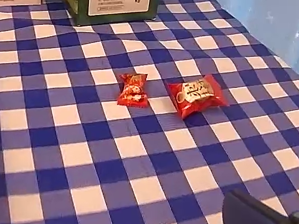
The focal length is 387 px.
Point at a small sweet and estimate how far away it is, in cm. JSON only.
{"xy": [133, 90], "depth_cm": 43.0}
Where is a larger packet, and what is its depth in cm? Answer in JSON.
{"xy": [196, 97], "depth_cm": 41.3}
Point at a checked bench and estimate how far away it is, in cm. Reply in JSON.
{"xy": [58, 164], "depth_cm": 35.9}
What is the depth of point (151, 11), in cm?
56.5
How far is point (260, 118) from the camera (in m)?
0.43
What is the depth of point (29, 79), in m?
0.45
